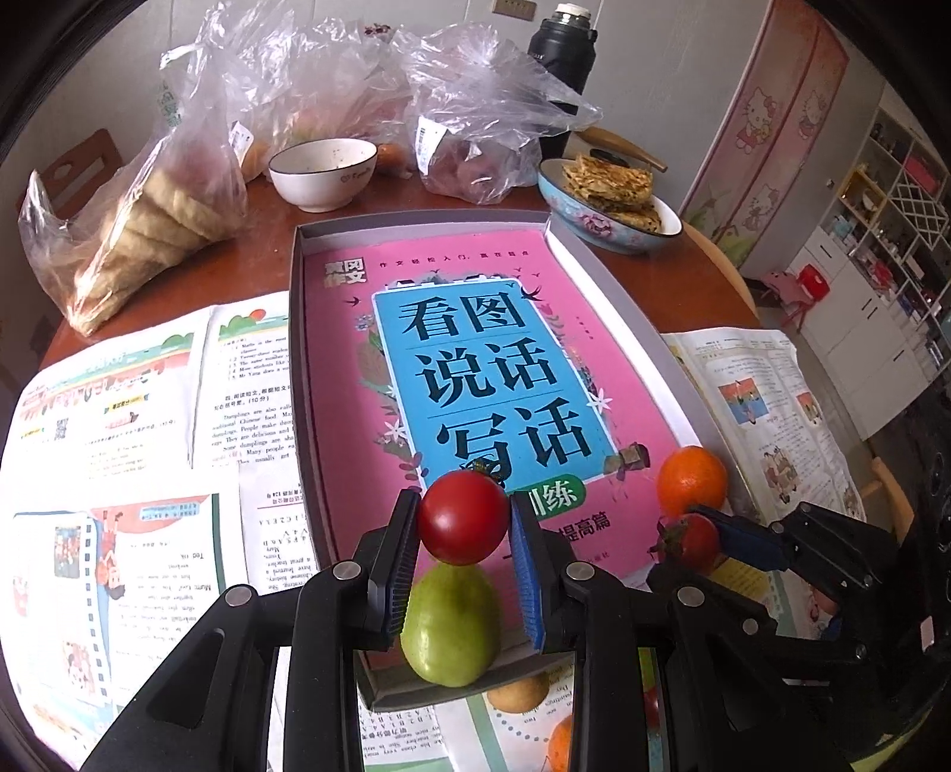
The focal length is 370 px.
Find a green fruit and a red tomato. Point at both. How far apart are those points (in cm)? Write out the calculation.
Green fruit: pixel (450, 639), depth: about 10.7 cm
Red tomato: pixel (463, 510), depth: about 10.4 cm
Offset across the image: about 4.9 cm
Depth offset = 10.7 - 10.4 = 0.3 cm
Straight-line distance = sqrt(offset across the image^2 + depth offset^2) = sqrt(4.9^2 + 0.3^2) = 4.9 cm
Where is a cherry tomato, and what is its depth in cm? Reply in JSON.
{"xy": [688, 540], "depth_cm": 11.8}
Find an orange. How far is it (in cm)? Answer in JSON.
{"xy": [691, 475], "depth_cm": 16.1}
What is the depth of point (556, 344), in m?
0.241
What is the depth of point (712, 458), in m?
0.163
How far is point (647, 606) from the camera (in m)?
0.067
